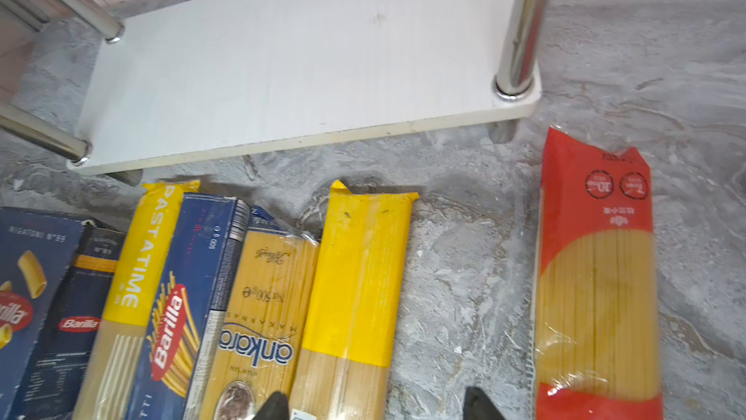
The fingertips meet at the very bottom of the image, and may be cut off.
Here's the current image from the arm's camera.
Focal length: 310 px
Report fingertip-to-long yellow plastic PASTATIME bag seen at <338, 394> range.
Around 18.0 cm.
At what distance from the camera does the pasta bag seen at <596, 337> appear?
Around 22.1 cm.
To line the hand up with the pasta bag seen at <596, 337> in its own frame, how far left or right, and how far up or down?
Right 16.5 cm; down 7.6 cm.
